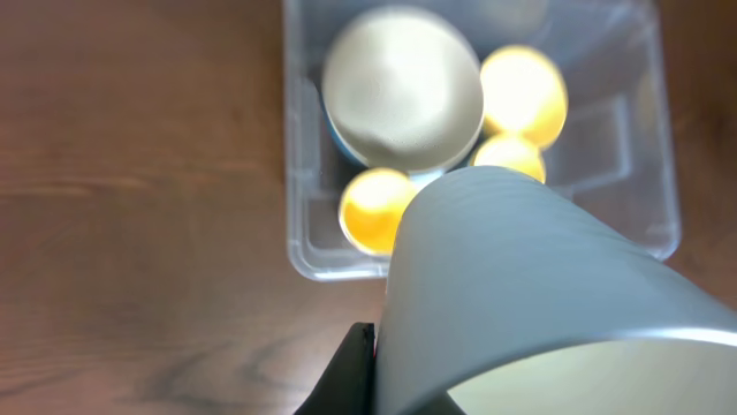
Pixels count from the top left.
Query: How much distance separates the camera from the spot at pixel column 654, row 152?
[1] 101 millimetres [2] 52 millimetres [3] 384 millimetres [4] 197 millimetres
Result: [3]
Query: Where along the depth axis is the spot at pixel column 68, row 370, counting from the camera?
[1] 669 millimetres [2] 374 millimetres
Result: [2]
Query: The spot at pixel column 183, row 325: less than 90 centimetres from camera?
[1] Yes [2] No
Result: [1]
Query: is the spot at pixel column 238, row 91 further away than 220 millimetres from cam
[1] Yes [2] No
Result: [1]
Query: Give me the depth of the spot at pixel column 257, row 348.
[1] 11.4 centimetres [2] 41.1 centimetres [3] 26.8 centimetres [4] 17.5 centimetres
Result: [2]
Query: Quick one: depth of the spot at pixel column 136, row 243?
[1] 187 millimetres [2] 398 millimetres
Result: [2]
